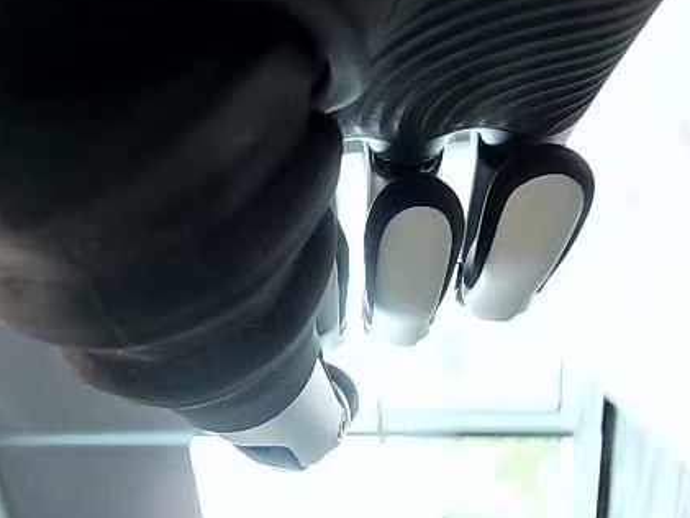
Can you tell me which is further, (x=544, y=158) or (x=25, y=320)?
(x=544, y=158)

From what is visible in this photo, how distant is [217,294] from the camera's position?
0.192ft

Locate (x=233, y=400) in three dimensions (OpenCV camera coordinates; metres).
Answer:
(-0.019, 0.024, 0.081)

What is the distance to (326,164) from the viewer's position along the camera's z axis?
0.064 m

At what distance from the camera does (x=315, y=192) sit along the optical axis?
63 mm

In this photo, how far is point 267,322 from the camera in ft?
0.224

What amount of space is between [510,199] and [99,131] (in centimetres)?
7.3

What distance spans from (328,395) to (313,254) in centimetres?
4.2

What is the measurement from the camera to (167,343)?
0.059 metres

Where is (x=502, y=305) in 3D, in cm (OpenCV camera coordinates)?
(3.7, 1.1, 11.6)

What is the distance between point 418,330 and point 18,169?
92 mm

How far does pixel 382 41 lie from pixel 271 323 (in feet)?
0.129

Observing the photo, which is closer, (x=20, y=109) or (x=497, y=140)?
(x=20, y=109)

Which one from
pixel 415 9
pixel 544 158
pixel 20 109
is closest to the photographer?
pixel 20 109

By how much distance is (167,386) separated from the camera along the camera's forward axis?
0.066 meters

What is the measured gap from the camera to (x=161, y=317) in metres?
0.056

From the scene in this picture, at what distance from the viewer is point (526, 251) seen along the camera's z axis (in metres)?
0.102

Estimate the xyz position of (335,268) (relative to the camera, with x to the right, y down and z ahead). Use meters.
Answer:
(-0.002, 0.002, 0.091)

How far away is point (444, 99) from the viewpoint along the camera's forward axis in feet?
0.271

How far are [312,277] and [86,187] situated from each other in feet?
0.122

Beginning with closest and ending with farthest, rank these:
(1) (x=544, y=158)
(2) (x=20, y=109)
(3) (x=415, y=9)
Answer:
1. (2) (x=20, y=109)
2. (3) (x=415, y=9)
3. (1) (x=544, y=158)

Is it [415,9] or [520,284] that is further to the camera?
[520,284]
